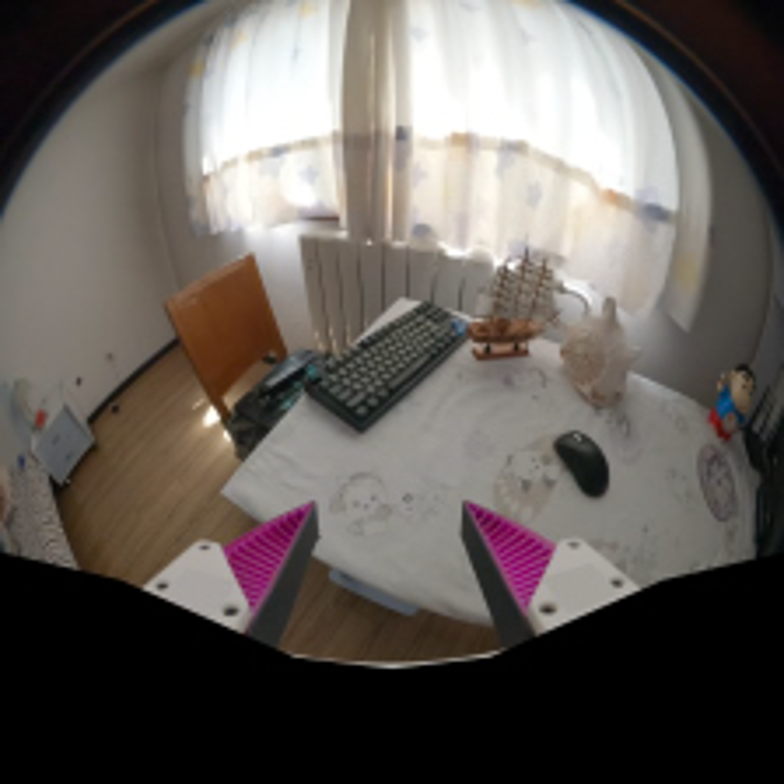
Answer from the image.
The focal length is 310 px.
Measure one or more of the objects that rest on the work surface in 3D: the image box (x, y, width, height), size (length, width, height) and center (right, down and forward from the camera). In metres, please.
- black computer mouse: [553, 430, 56, 67]; [0.118, 0.055, 0.037]; [0.298, 0.112, 0.398] m

